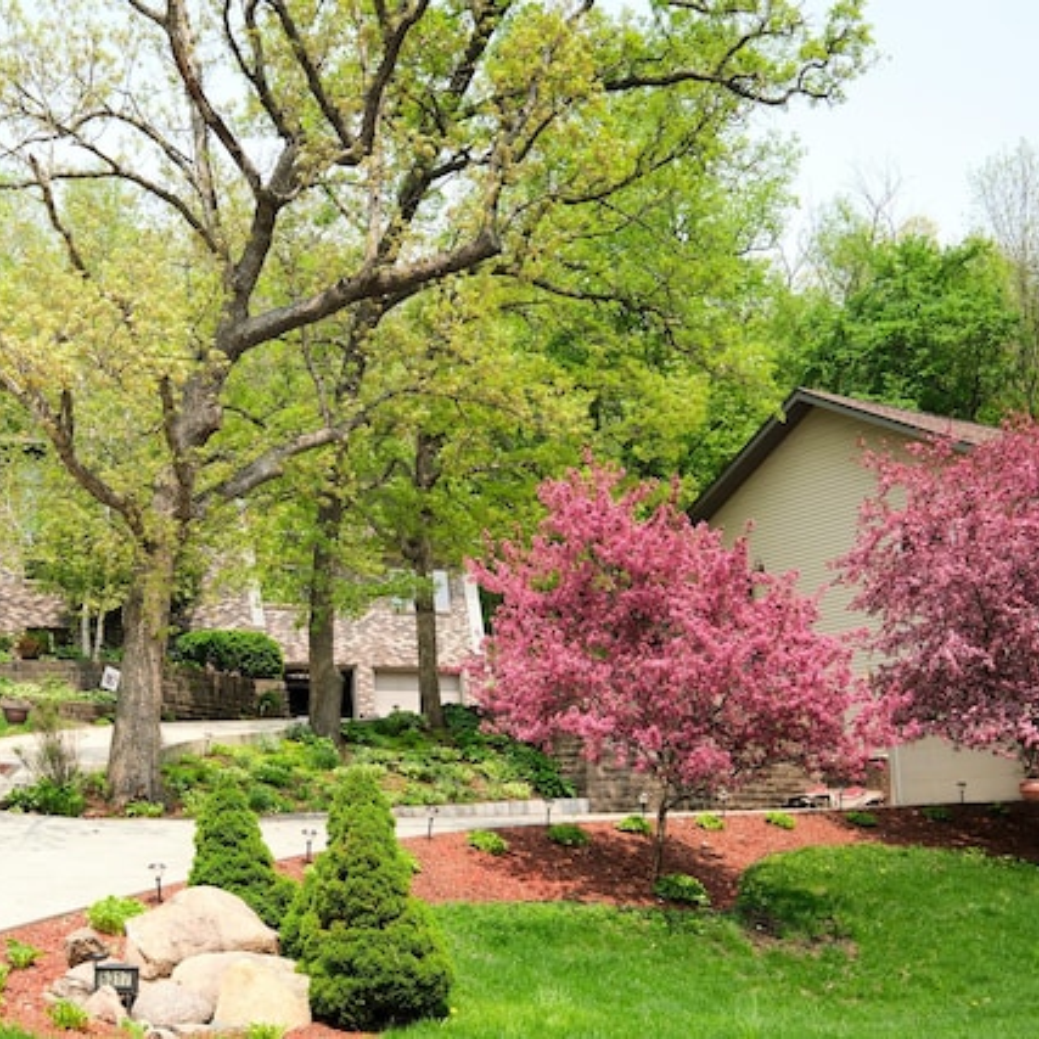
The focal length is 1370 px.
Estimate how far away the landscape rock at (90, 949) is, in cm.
932.8
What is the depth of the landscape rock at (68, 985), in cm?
879.7
